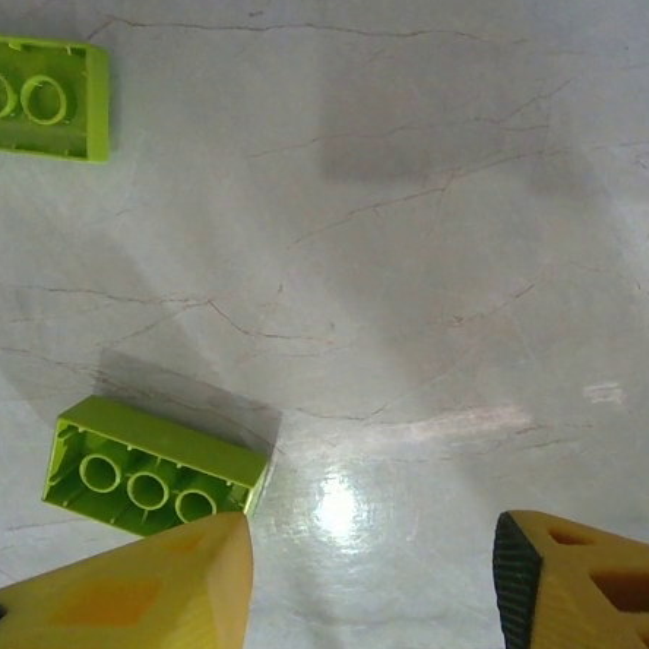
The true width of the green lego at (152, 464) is 4cm.
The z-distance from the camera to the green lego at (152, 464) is 18cm.
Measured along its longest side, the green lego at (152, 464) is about 6cm.
